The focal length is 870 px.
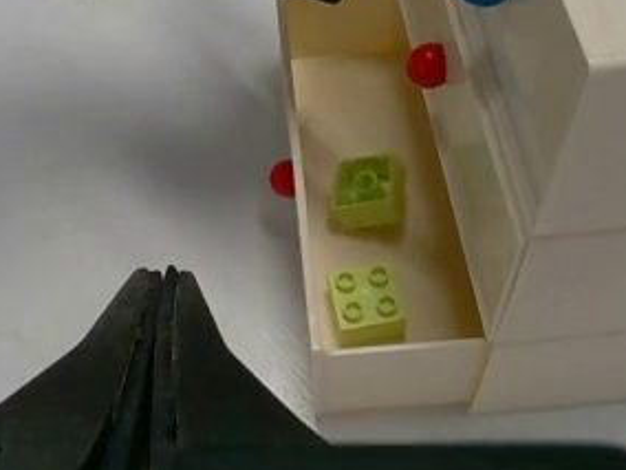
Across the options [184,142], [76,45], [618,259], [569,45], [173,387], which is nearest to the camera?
[173,387]

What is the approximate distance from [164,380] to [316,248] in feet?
1.197

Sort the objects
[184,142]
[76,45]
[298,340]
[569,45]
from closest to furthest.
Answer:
[569,45] < [298,340] < [184,142] < [76,45]

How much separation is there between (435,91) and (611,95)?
0.554ft

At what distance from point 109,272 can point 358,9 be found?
0.203 meters

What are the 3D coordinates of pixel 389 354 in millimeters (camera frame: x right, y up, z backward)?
(29, -47, -354)

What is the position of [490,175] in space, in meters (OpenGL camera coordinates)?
(0.061, 0.021, -0.311)

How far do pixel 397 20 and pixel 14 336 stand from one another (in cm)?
27.6

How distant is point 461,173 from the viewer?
0.352m

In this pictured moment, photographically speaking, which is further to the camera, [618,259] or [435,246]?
[435,246]

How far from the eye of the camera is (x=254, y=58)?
0.533 meters

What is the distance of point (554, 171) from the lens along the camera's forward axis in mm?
247

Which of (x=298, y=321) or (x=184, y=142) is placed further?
(x=184, y=142)

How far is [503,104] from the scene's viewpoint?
297 mm

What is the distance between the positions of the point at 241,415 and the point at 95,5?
526 millimetres

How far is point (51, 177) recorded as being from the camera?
491 mm

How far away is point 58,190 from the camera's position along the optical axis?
48.6cm

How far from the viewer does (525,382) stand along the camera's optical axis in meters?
0.384

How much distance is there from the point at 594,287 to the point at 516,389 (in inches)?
3.73

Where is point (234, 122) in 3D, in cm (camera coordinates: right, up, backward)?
(-4.7, 6.6, -50.7)

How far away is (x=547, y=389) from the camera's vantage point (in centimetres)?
39.4

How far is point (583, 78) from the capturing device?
0.709 feet

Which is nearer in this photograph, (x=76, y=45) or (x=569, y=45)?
(x=569, y=45)
